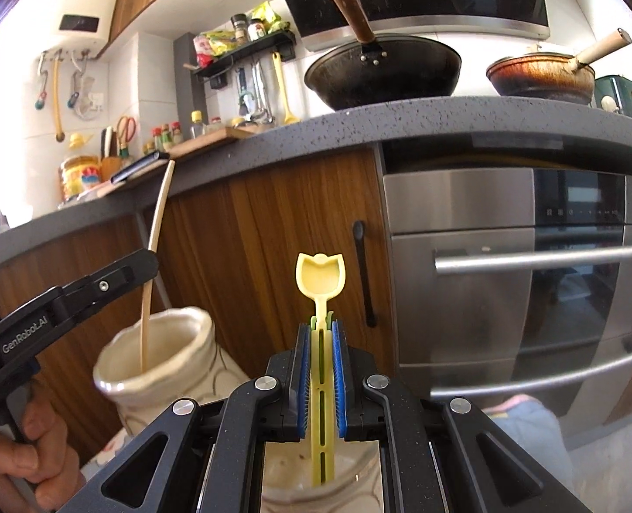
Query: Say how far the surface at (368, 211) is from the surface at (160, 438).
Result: I'd say 320 mm.
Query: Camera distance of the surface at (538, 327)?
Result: Somewhere near 293 mm.
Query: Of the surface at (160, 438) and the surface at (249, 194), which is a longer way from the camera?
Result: The surface at (249, 194).
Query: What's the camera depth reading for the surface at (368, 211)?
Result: I'd estimate 333 mm.
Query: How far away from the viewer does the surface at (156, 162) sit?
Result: Roughly 313 mm.
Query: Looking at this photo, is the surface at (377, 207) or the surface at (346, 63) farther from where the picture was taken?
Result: The surface at (346, 63).
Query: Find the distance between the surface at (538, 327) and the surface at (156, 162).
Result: My estimate is 611 mm.
